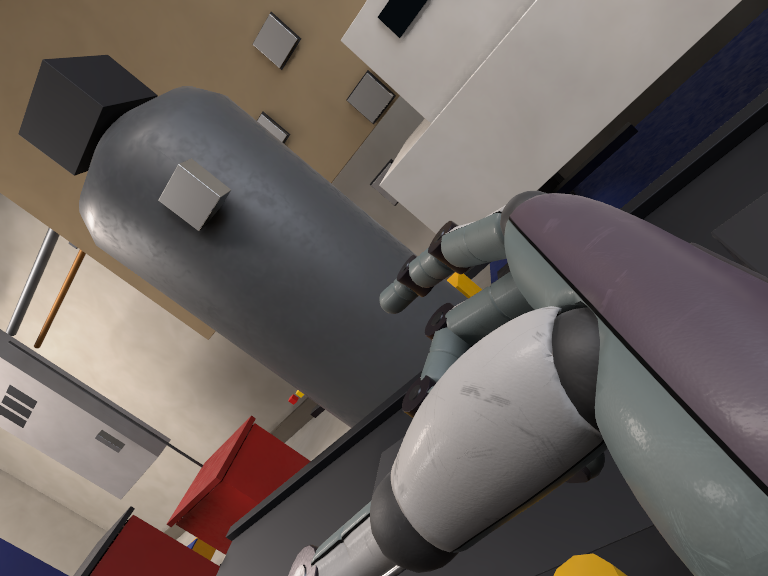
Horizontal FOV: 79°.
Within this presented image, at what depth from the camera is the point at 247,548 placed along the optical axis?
1.028m

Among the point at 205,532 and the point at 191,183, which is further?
the point at 205,532

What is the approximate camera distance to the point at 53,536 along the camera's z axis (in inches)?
242.08

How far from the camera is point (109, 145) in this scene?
1168 millimetres

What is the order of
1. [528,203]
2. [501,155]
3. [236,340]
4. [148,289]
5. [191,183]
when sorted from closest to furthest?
[528,203], [191,183], [236,340], [501,155], [148,289]

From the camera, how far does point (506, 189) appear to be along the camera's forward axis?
1761 mm

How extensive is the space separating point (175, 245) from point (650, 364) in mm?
1285

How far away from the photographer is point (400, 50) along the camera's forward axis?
1.625m

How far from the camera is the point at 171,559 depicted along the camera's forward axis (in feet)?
8.778

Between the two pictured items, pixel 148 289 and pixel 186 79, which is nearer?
pixel 186 79

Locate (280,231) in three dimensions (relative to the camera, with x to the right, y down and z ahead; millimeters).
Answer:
(-275, -150, 1234)

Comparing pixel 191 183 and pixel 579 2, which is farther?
pixel 579 2

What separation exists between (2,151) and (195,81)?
137.1cm

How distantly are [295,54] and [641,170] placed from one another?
67.33 inches

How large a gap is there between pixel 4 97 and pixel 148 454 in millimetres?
2557

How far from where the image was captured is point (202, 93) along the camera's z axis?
1.288 metres

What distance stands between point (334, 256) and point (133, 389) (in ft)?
15.422

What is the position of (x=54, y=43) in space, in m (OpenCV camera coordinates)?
(-1.686, -1.251, 2.378)

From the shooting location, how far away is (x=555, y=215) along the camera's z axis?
4.13 inches

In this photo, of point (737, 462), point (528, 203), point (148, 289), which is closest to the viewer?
point (737, 462)

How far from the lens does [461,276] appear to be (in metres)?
1.861

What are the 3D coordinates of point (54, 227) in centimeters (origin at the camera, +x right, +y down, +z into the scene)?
(-208.6, -38.3, 294.1)

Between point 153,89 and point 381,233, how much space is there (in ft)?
5.774
